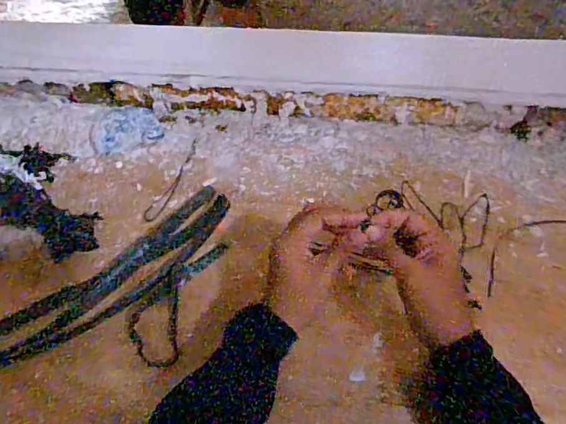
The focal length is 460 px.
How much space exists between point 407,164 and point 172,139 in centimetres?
31.3

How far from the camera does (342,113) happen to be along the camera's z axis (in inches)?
24.38

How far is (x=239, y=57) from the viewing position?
0.591 meters

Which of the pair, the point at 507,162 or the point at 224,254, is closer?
the point at 224,254

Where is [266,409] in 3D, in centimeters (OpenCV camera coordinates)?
(-1.6, 18.5, 43.2)

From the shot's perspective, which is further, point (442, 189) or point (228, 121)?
point (228, 121)

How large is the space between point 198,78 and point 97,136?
154 mm

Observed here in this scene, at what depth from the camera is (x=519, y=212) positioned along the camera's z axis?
54.9cm

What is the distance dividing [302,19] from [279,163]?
853 mm

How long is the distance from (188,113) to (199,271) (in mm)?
253

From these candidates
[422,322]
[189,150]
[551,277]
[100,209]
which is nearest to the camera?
[422,322]

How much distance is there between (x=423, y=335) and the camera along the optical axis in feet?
1.418

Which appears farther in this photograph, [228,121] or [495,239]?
[228,121]

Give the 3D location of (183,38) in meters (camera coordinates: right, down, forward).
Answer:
(-0.127, -0.222, 0.590)

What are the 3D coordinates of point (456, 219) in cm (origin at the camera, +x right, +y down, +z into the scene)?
(20.0, 0.8, 53.1)

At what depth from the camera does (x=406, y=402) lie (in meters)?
0.423

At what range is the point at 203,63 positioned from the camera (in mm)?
601

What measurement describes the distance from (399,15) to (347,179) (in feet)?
3.449

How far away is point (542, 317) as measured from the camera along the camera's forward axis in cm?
47.6

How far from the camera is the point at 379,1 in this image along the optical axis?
1.359m

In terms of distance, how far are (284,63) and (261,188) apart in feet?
0.546

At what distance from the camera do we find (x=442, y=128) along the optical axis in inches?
24.13

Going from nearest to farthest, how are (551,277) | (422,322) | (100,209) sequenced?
(422,322), (551,277), (100,209)
